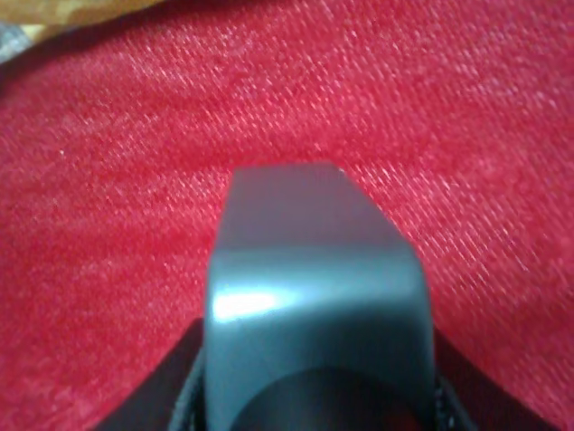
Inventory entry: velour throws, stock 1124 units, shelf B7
Identify whichever of pixel 75,220 and the spot located at 314,288 lies farther from the camera.
pixel 75,220
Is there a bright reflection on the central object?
Yes, there is.
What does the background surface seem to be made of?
Soft, fuzzy fabric
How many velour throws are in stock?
1124 units
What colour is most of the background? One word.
Red
